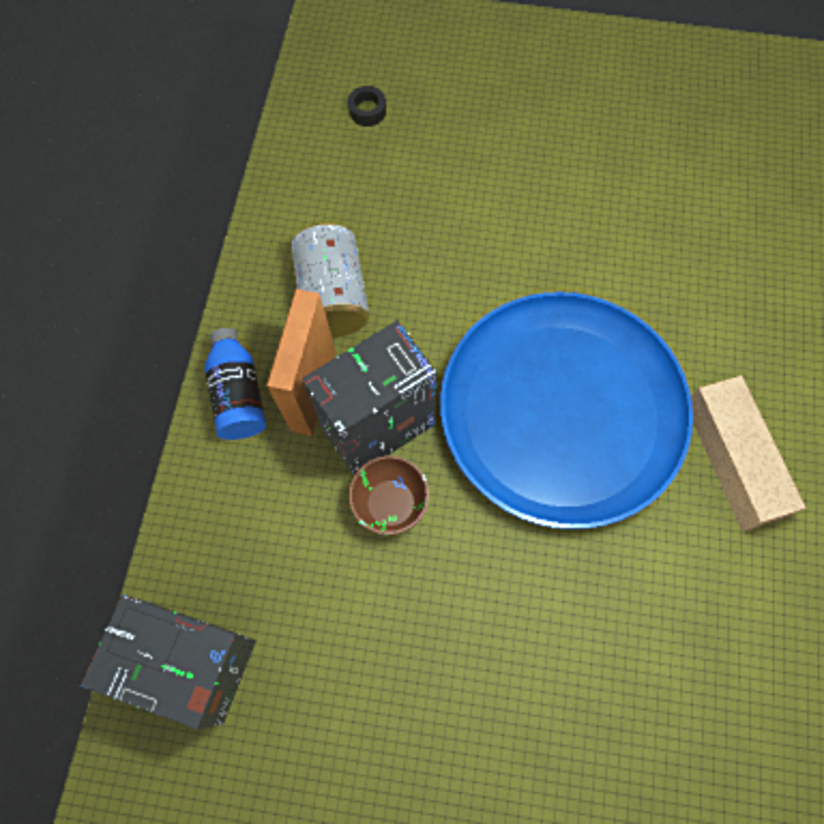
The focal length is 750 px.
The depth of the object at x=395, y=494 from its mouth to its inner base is 1.5in.
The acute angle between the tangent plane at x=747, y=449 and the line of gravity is 90 deg.
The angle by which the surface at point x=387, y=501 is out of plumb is 90 deg.
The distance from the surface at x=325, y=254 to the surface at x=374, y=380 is 8.2in.
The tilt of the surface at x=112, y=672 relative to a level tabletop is 0 deg.
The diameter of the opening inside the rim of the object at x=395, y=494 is 3.0in.
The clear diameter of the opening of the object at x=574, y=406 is 10.3in.
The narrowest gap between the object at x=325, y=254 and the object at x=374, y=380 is 2.8in.
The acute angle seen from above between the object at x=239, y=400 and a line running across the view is 75 deg.
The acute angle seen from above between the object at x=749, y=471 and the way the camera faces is 13 deg.
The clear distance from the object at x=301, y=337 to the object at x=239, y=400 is 0.9in.
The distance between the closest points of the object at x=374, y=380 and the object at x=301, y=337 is 0.4in.
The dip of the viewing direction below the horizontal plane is 70 deg.
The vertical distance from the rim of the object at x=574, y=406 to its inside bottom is 1.2in.
